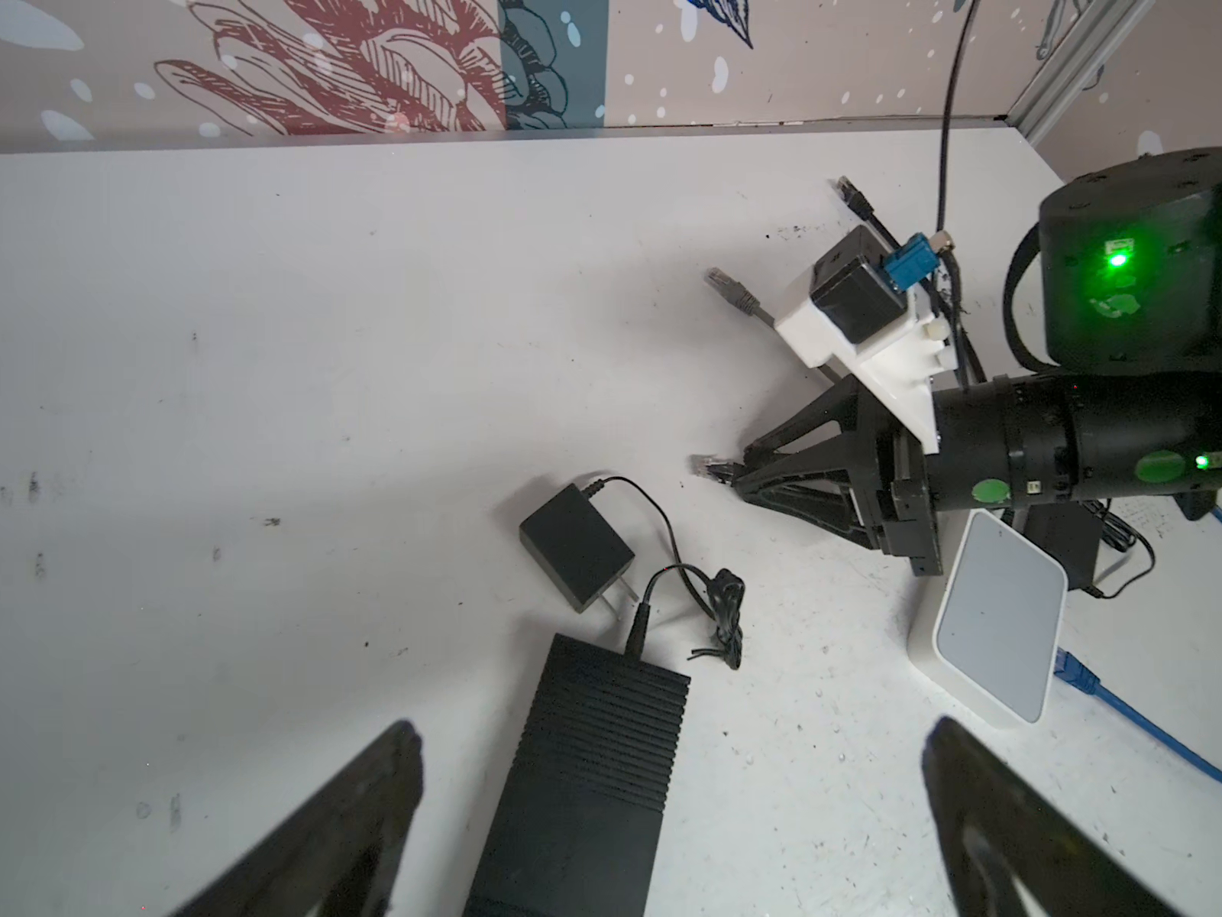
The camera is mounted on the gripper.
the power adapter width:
50 millimetres
